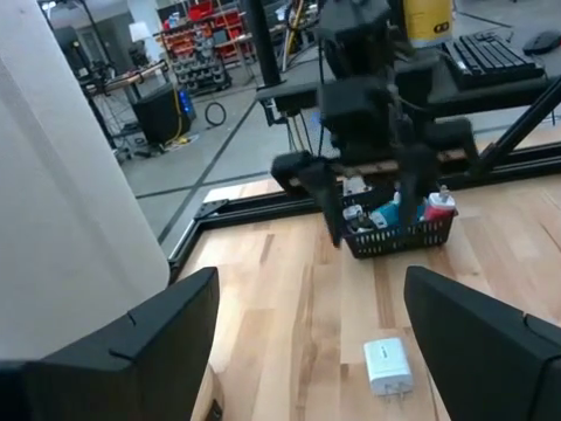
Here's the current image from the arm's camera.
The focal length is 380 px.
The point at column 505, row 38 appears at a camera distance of 99.7 cm.
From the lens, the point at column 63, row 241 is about 22.4 cm away.
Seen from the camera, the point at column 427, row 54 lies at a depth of 88.2 cm.
